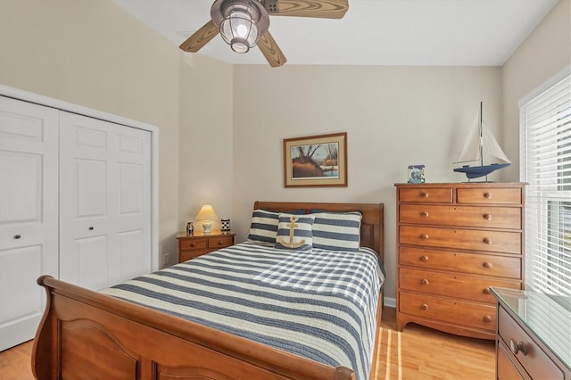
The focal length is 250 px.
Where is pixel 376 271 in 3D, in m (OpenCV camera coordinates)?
(0.81, 0.73, 2.25)

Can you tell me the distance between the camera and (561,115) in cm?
174

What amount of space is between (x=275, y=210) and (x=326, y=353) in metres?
2.36

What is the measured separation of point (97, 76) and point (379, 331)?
11.8 ft

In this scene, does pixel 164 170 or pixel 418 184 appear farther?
pixel 164 170

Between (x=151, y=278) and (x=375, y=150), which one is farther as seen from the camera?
(x=375, y=150)

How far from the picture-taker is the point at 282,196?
3.32 m

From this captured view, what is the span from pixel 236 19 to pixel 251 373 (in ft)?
5.01

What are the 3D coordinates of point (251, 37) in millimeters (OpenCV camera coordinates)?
(-184, -817, 1356)

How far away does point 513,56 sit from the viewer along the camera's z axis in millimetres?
2254

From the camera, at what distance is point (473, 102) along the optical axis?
8.25ft

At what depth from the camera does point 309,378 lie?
652 mm

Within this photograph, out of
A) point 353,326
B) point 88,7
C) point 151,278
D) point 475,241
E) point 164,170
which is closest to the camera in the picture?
point 353,326

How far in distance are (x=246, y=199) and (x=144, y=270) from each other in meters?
1.51

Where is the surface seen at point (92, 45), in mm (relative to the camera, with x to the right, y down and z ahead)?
(-1867, -1393, 2441)

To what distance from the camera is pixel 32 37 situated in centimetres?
204

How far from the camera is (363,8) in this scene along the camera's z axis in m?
1.97

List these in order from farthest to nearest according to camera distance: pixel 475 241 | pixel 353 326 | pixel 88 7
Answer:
1. pixel 88 7
2. pixel 475 241
3. pixel 353 326

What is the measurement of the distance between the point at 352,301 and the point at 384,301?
173 centimetres

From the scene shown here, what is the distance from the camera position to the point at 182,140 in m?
3.36

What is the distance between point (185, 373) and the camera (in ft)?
2.88

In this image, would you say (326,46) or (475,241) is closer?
(475,241)

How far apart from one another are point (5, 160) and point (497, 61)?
4309 mm
